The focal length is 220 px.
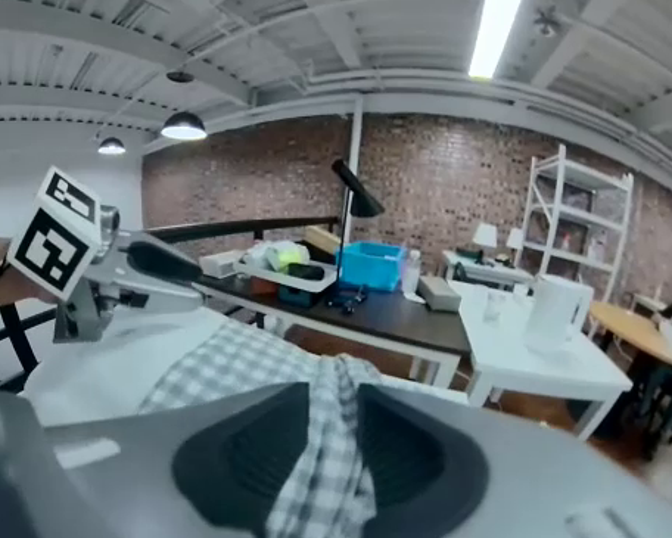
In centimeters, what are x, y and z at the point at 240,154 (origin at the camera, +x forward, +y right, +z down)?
(332.4, -157.4, -193.4)

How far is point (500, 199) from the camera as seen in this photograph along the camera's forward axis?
2.204 meters

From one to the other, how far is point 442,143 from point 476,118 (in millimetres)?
528

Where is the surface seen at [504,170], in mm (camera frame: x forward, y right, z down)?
(2116, 1948, -1149)

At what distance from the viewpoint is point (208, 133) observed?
3.436 meters

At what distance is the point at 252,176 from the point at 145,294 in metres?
3.691

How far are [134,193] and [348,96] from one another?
5754 mm

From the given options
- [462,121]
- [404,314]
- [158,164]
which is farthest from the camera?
[158,164]

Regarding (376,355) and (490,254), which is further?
(490,254)

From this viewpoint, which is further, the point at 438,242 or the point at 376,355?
the point at 438,242

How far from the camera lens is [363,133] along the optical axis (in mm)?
2610

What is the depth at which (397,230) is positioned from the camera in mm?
2706

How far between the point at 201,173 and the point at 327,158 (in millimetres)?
2670

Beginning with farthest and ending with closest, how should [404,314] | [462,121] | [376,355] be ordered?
[462,121] → [376,355] → [404,314]

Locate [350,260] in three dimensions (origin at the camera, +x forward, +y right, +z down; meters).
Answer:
(1.008, 0.064, -0.041)

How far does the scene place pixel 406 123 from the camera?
2.404 metres

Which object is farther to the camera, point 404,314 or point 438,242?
point 438,242

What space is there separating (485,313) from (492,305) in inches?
1.59

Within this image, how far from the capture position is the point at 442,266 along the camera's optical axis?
249.7cm

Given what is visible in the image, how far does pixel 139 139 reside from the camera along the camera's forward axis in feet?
13.359

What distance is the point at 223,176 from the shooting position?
3.541m

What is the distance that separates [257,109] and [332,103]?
3.788 feet

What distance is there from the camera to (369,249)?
1346 mm
